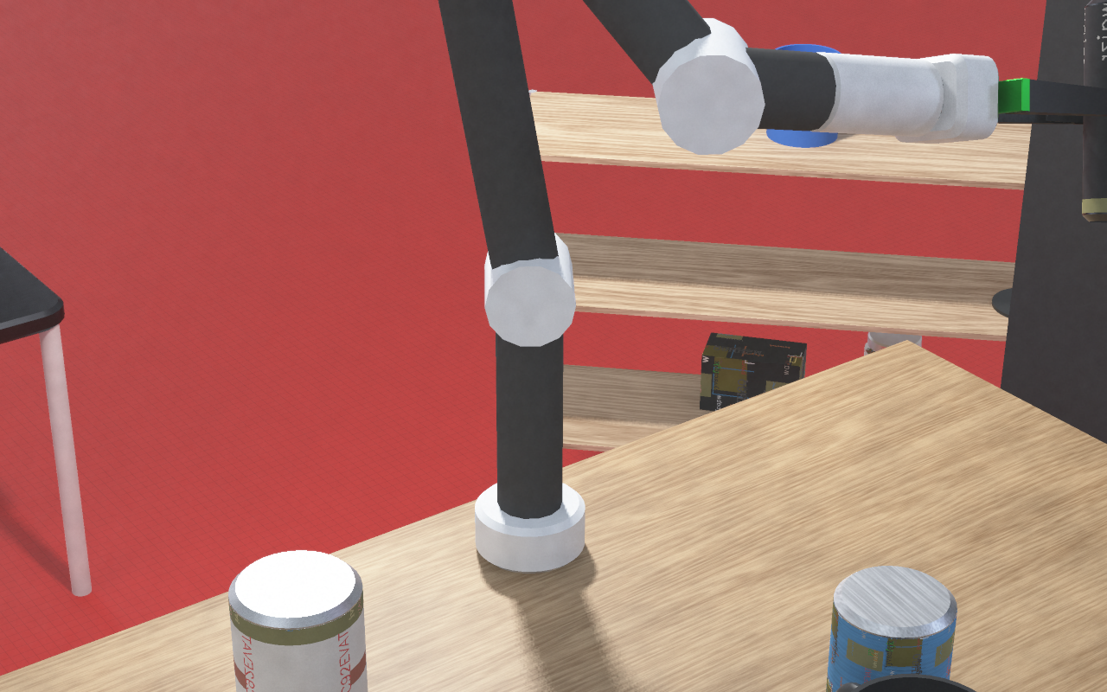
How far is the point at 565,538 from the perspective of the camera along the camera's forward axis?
1.317 meters

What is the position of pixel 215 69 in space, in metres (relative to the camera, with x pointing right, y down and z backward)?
(-0.818, -0.669, -4.897)

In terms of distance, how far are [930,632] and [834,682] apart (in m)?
0.067

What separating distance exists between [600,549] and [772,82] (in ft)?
1.317

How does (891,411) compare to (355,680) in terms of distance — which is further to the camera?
(891,411)

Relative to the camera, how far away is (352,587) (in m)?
1.115

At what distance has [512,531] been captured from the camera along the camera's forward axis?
1309mm

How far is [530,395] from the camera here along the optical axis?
1277 millimetres

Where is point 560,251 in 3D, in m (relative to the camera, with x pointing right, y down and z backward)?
(0.005, -0.059, -1.266)

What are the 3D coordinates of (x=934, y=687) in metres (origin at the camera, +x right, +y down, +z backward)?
(0.196, 0.176, -1.041)

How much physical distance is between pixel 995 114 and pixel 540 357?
0.320 m

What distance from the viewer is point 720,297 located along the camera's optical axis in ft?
8.062

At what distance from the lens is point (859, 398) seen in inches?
60.52

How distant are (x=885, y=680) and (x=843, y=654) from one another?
0.164ft

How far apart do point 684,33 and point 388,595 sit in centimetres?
44.1

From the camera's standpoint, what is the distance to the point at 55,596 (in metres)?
2.912

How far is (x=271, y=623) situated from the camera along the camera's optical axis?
3.576ft

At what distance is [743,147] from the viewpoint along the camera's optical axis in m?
2.374

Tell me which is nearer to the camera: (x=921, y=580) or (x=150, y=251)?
(x=921, y=580)

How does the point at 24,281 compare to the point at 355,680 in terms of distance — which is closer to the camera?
the point at 355,680

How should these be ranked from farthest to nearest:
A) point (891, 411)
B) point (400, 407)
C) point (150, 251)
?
1. point (150, 251)
2. point (400, 407)
3. point (891, 411)

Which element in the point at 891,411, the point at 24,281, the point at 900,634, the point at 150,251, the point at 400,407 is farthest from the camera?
the point at 150,251

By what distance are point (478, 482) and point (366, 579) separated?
1879 millimetres
